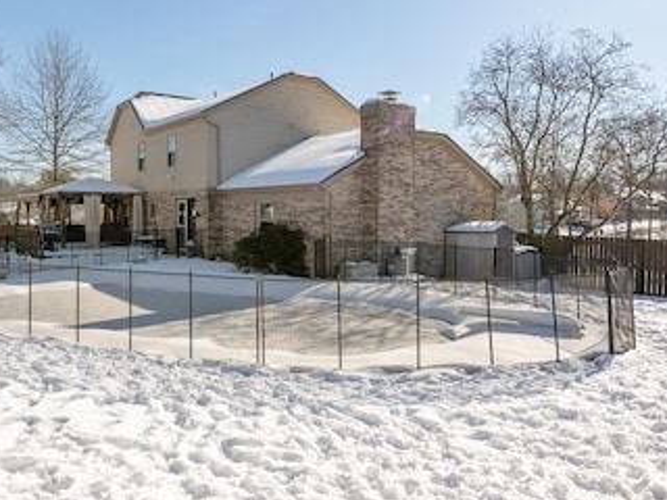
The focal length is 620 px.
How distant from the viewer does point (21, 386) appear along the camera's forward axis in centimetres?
615

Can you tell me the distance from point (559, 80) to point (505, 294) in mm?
11448

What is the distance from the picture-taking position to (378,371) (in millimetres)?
7624

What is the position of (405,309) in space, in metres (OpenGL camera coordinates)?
(1.47, -1.25, -13.36)

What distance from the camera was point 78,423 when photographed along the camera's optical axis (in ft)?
17.0

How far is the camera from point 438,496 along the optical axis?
432cm

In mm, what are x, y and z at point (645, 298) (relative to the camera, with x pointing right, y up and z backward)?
(7209, -1132, -15372)

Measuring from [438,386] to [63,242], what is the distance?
73.0 ft

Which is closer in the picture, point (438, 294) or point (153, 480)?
point (153, 480)

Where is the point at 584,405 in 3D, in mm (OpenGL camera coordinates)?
(2444, -1529, -6437)

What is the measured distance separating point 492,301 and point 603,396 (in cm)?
709

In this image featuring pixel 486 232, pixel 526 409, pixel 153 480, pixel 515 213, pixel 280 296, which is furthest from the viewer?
pixel 515 213

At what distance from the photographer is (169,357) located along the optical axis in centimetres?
790

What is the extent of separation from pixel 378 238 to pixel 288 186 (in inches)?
126

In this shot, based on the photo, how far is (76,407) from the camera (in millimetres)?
5622

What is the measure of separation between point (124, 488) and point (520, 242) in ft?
63.0

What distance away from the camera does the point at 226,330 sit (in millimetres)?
10484

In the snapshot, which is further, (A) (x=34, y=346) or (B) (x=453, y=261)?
(B) (x=453, y=261)

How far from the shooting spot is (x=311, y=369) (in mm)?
7521

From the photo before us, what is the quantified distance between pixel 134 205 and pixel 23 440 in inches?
903

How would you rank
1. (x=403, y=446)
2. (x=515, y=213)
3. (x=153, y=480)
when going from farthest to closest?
1. (x=515, y=213)
2. (x=403, y=446)
3. (x=153, y=480)

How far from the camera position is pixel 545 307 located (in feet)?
43.0
